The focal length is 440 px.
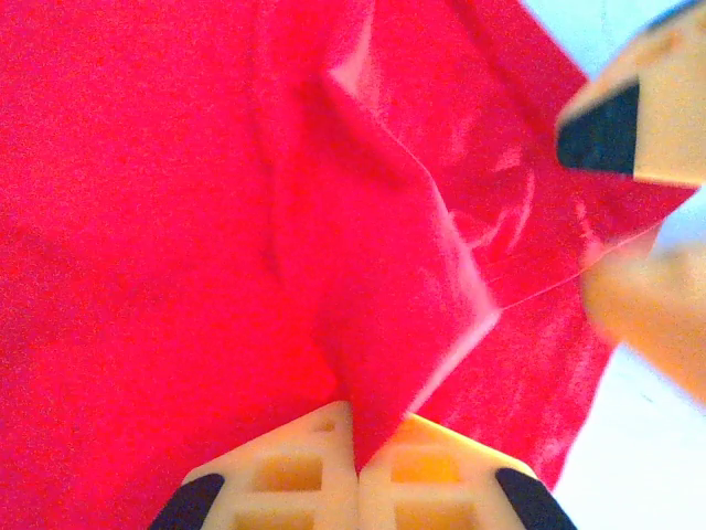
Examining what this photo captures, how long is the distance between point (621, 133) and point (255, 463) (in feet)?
0.41

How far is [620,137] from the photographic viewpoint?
12.1cm

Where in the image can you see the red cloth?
(375, 332)

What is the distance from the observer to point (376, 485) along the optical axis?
6.1 centimetres

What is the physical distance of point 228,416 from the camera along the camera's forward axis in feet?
0.47

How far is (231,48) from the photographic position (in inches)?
6.66

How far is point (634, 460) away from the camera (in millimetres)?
187

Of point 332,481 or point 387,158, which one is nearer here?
point 332,481

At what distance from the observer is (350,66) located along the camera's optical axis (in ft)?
0.58

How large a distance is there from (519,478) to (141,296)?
12.6 centimetres

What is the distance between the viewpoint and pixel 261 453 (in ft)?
0.23

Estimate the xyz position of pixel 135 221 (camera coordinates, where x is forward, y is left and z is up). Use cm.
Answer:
(14.7, 7.4, 1.5)

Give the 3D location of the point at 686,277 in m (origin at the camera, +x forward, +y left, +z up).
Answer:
(0.066, -0.051, -0.002)

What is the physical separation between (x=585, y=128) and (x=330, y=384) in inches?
4.47

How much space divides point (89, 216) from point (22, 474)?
0.259ft

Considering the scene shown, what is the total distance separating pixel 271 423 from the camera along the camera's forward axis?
0.15m

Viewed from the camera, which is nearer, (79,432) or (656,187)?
(79,432)

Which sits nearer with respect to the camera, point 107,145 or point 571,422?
point 107,145
